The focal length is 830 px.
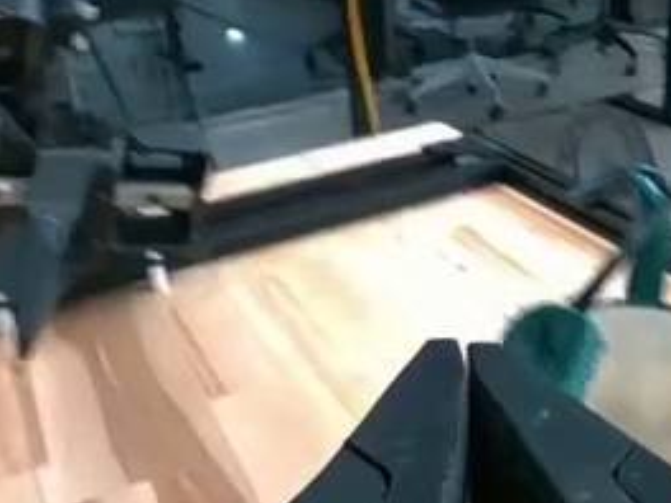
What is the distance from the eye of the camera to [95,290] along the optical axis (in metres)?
0.60

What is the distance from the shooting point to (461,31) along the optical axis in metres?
3.61

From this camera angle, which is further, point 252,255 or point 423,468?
point 252,255

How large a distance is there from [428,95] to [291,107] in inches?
24.28

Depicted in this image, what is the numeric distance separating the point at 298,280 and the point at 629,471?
0.52 meters

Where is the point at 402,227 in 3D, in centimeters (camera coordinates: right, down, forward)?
(5.5, -2.0, 65.3)

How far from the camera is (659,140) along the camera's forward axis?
2.98 metres

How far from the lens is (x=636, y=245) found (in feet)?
0.83

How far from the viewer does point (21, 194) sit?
323mm

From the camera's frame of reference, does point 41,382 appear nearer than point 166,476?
No

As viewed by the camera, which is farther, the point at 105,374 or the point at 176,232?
the point at 105,374

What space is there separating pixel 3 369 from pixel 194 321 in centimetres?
11.9

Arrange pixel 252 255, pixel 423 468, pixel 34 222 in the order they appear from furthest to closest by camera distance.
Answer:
pixel 252 255 → pixel 34 222 → pixel 423 468

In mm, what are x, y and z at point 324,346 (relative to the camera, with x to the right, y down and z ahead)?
(-6, 58, 512)

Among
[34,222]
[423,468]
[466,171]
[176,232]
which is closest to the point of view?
[423,468]

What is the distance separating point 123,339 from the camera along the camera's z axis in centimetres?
54.2

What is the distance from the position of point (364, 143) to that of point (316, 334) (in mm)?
334

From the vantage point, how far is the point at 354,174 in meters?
0.73

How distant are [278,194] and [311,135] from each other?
2694mm

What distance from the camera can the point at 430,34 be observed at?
3590 mm

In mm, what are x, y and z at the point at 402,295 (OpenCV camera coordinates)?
(47, 30, 556)

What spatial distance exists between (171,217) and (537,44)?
3.63m

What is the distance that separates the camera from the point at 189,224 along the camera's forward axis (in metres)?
0.36
